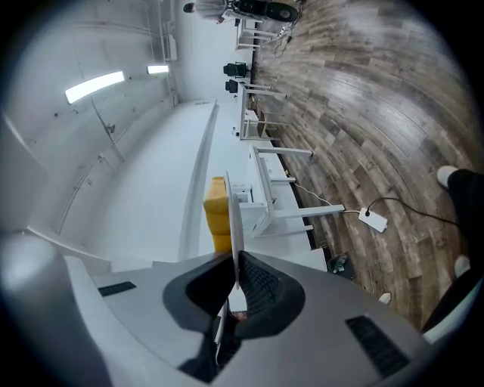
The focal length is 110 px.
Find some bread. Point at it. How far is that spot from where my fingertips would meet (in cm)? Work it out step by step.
Where the fingertips would meet: at (234, 247), depth ≈ 10.7 cm
Bread: at (216, 215), depth ≈ 9.6 cm
Forward = object depth - fingertip depth = 9.6 - 10.7 = -1.1 cm
Right of the fingertips ≈ -1.5 cm
Down from the fingertips ≈ -3.4 cm
Straight-line distance = √(forward² + right² + down²) = √((-1.1)² + (-1.5)² + (-3.4)²) = 3.9 cm
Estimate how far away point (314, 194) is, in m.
1.205
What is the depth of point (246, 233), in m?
1.154
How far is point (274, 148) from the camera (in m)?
1.148
